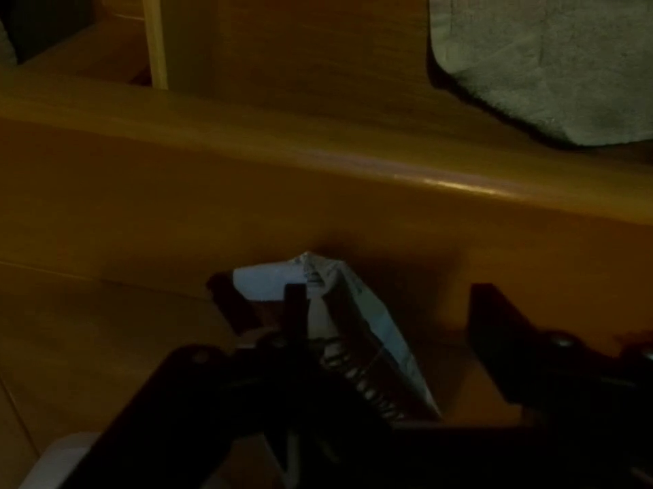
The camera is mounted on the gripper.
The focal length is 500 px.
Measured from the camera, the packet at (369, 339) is 19.6 centimetres away.
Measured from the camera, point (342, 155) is 18.8 centimetres away.
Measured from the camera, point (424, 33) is 39.0 centimetres away.
